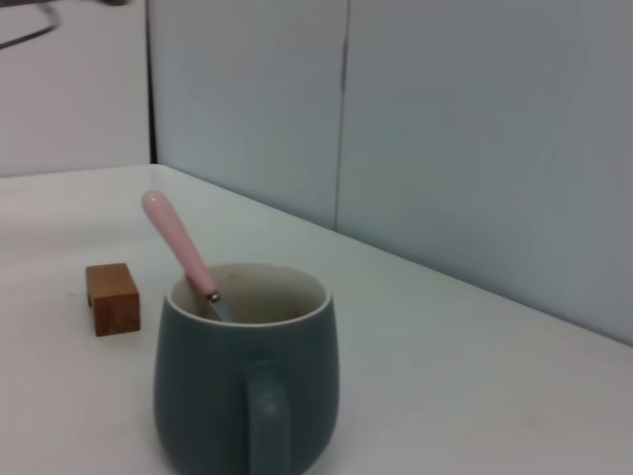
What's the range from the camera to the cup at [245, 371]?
Approximately 9.8 inches.

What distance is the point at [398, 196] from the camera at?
Approximately 23.5 inches.

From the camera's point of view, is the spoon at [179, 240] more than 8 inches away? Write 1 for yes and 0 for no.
1

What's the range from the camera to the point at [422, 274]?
Approximately 22.0 inches.

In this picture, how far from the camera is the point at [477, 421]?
Approximately 13.7 inches.

